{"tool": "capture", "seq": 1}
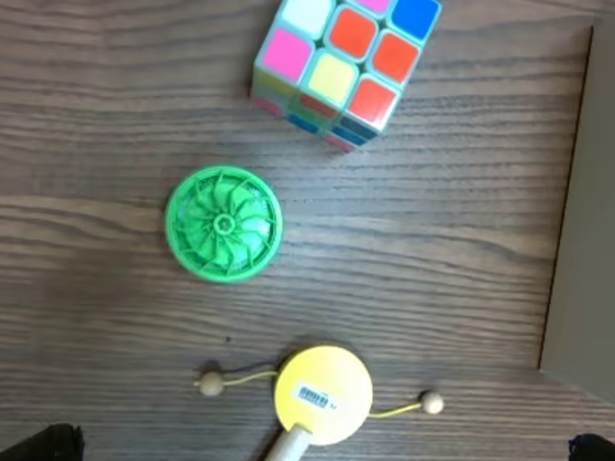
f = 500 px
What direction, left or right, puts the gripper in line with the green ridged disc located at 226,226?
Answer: Left, that's it.
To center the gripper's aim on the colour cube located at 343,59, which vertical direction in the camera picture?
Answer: Shift up.
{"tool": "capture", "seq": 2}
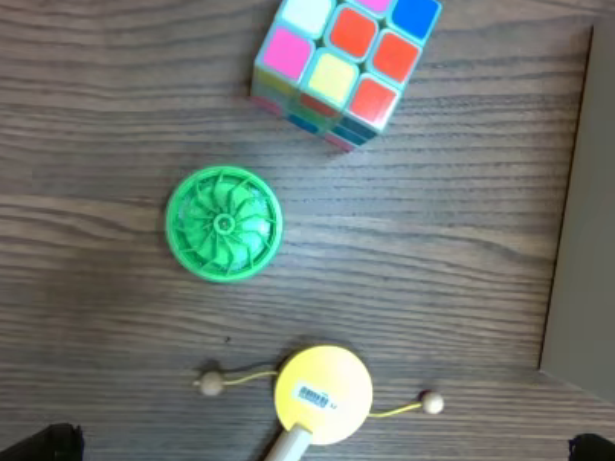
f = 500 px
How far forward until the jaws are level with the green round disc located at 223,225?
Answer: Estimated 0.133 m.
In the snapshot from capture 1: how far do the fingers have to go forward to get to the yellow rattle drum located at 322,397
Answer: The yellow rattle drum located at 322,397: 0.124 m.
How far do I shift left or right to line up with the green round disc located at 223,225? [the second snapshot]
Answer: Roughly 0.044 m to the left for the green round disc located at 223,225.
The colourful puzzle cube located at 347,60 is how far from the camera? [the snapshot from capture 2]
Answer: Roughly 0.186 m from the viewpoint.
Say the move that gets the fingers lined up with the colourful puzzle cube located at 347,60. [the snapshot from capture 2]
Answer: Correction is 0.008 m to the right and 0.063 m up.
